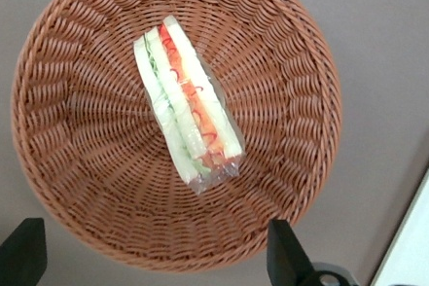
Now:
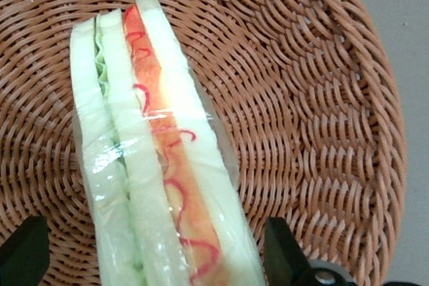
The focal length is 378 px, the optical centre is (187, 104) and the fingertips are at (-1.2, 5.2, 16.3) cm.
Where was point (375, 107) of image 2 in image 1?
[311, 50]
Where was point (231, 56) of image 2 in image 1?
[227, 36]
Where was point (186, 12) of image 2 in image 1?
[194, 16]
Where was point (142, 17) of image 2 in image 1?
[168, 30]
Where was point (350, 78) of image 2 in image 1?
[295, 35]
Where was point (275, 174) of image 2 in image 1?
[270, 100]
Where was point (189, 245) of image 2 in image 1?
[204, 135]
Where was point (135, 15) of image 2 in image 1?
[164, 29]
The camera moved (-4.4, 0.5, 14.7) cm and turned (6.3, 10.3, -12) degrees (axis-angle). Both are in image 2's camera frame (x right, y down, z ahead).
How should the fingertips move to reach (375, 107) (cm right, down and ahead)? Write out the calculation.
Match in image 1: (311, 50)
Lens distortion: small
With the camera's turn undone = (311, 50) rotated by (-6.3, -10.3, 12) degrees = (243, 112)
Parallax in x = 243 - 375 = -132 px
Pixels from centre = 243 - 187 = 56 px
Depth = (focal length * move right - pixels from centre * move ahead) / parallax = (378 * (-4.4) - 56 * 14.7) / (-132) = (-1663.2 - 823.2) / (-132) = -2486.4 / (-132) = 18.8 cm
Right of the camera = (x - centre x) * depth / focal length = (375 - 187) * 18.8 / 378 = 9.4 cm
Down from the camera = (y - centre y) * depth / focal length = (107 - 104) * 18.8 / 378 = 0.1 cm
From the fingertips = (right, down, depth) - fingertips = (9.4, 0.1, 18.8) - (-1.2, 5.2, 16.3) = (10.6, -5.1, 2.5) cm
If I closed now, would that point be between the fingertips? no
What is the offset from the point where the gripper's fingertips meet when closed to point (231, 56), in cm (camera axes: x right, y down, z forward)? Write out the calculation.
Match in image 1: (227, 36)
Lens distortion: small
With the camera's turn undone = (227, 36) rotated by (-6.3, -10.3, 12) degrees = (168, 81)
Parallax in x = 168 - 231 = -63 px
Pixels from centre = 168 - 187 = -19 px
Depth = (focal length * move right - pixels from centre * move ahead) / parallax = (378 * (-4.4) - (-19) * 14.7) / (-63) = (-1663.2 - (-279.3)) / (-63) = -1383.9 / (-63) = 22.0 cm
Right of the camera = (x - centre x) * depth / focal length = (231 - 187) * 22.0 / 378 = 2.6 cm
Down from the camera = (y - centre y) * depth / focal length = (56 - 104) * 22.0 / 378 = -2.8 cm
From the fingertips = (right, down, depth) - fingertips = (2.6, -2.8, 22.0) - (-1.2, 5.2, 16.3) = (3.8, -8.0, 5.7) cm
If I closed now, would that point be between the fingertips? no
